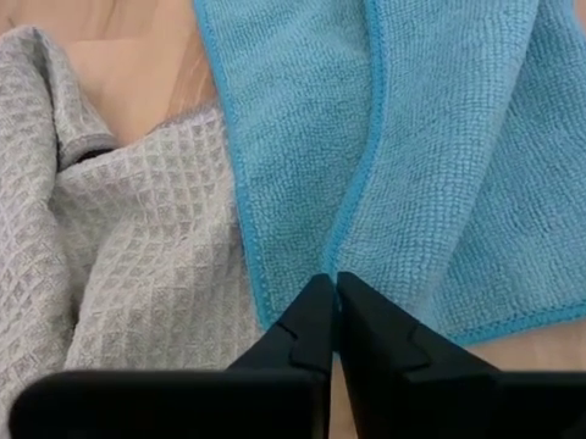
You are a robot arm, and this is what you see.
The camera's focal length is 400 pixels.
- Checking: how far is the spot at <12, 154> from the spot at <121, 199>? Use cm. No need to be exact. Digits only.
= 4
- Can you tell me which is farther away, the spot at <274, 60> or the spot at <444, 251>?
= spot at <274, 60>
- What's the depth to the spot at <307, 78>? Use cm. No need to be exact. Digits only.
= 16
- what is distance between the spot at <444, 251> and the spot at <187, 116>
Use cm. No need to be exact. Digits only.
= 12
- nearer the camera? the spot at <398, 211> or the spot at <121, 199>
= spot at <398, 211>
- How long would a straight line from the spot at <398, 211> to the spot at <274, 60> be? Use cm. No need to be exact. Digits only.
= 9
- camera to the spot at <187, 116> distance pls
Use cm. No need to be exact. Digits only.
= 18
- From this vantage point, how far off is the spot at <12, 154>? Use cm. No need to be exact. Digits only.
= 15
